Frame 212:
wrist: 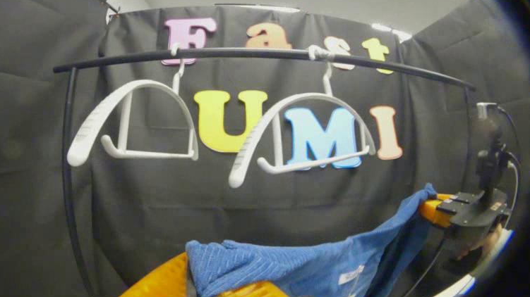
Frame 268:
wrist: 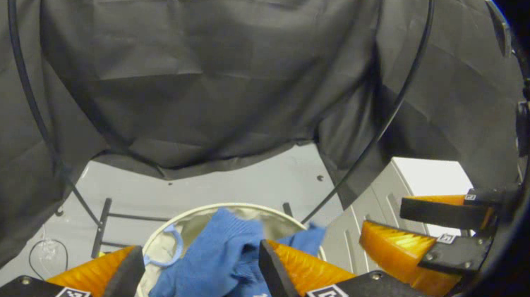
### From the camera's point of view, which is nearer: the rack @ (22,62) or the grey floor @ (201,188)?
The rack.

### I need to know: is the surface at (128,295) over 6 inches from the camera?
No.

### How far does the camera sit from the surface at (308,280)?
Around 4.0 inches.

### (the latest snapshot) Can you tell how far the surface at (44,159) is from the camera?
Around 25.2 inches.

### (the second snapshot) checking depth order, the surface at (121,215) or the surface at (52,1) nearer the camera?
The surface at (52,1).

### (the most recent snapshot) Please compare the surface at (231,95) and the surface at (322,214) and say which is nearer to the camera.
The surface at (231,95).

